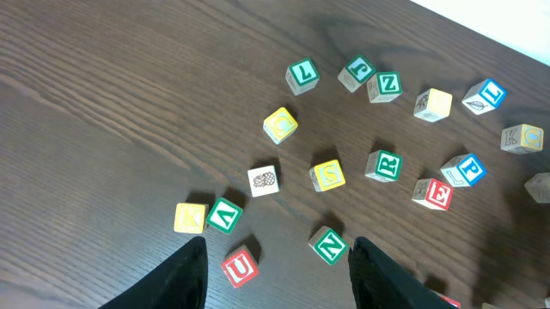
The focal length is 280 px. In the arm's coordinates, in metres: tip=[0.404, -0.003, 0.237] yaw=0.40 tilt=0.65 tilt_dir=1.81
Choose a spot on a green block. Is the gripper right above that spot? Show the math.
Green block: pixel (226, 213)
Going straight down, the gripper lands at: (252, 219)
Offset right in the image ≈ -0.029 m
Offset up in the image ≈ 0.008 m
Image right, in the arm's axes = (cos(yaw), sin(yaw)) = (cos(0.40), sin(0.40)) = (0.921, 0.389)
Image up, in the arm's axes = (-sin(yaw), cos(yaw)) = (-0.389, 0.921)
Move = offset right * image right + offset up * image up = -0.029 * (0.921, 0.389) + 0.008 * (-0.389, 0.921) = (-0.030, -0.004) m
Target = tip + move = (0.404, -0.003) + (-0.030, -0.004) = (0.374, -0.007) m
Length of the move = sqrt((-0.030)^2 + (-0.004)^2) = 0.030 m
Lined up (within 0.02 m)? 0.030 >= 0.02, so no
